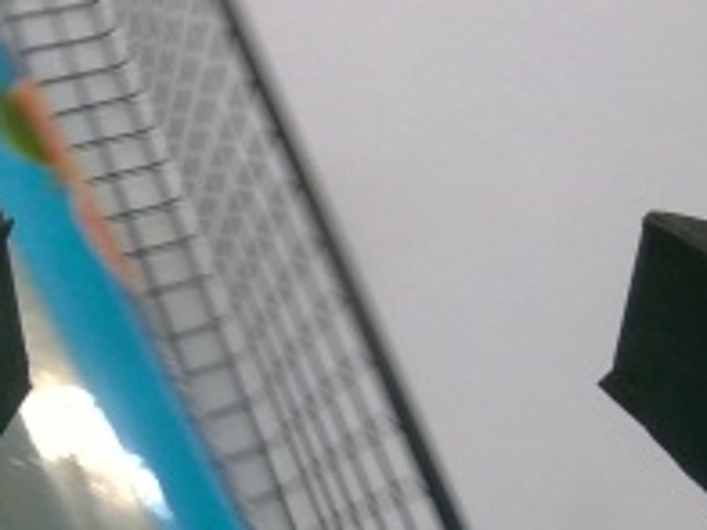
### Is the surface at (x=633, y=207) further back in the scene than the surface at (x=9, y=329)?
Yep

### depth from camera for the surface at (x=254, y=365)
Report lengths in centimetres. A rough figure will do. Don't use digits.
Twenty-one centimetres

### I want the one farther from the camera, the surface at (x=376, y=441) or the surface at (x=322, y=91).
The surface at (x=322, y=91)

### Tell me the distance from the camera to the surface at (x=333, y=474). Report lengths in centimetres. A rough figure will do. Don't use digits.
Twenty-one centimetres

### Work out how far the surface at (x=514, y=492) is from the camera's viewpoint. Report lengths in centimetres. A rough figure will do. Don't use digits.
Twenty-two centimetres

